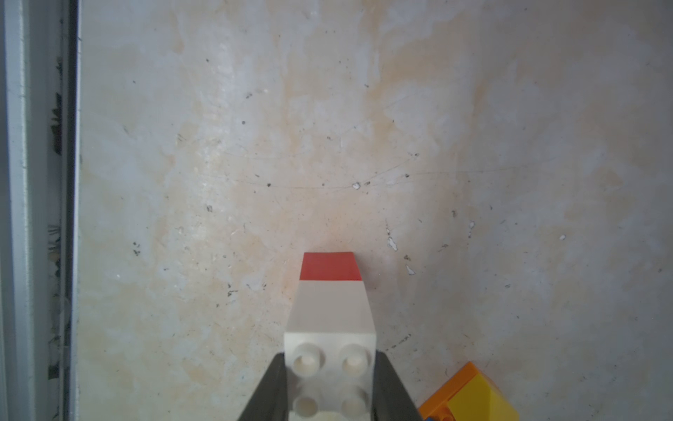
distance camera to the surface at (274, 121) = 13.0 cm.
distance camera to the surface at (122, 160) = 13.3 cm.
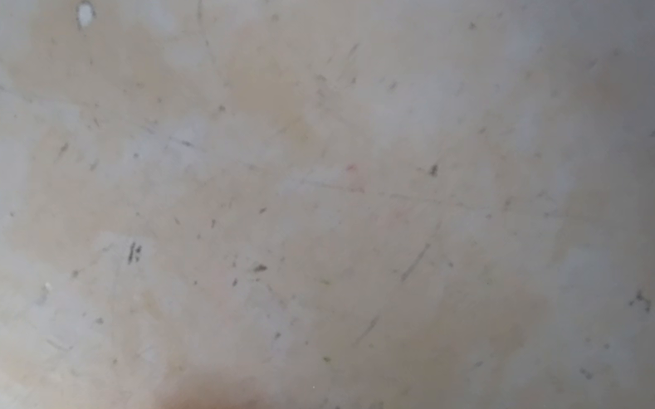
distance camera to the surface at (400, 274) = 11.5 cm.
distance camera to the surface at (641, 366) = 12.4 cm.
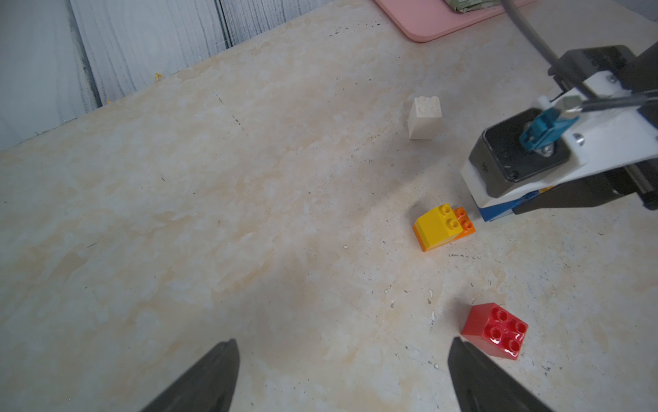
distance camera to the surface at (604, 195) = 14.5 cm.
distance camera to the surface at (125, 14) = 31.5 cm.
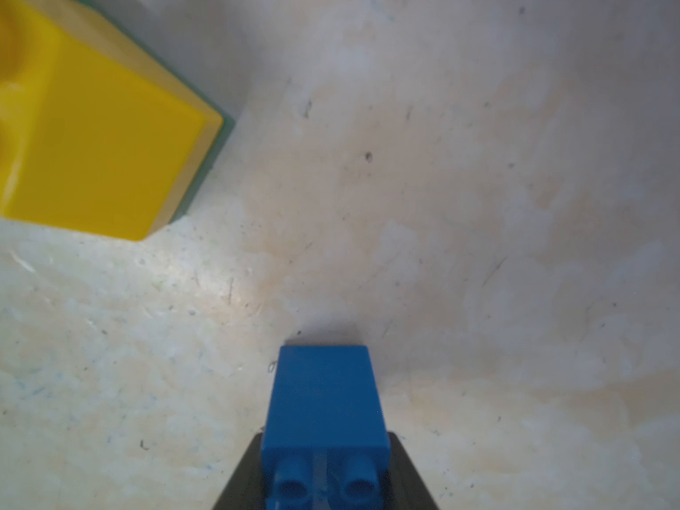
distance camera to the surface at (202, 55) = 7.3 cm.
distance camera to the surface at (674, 419) = 13.4 cm.
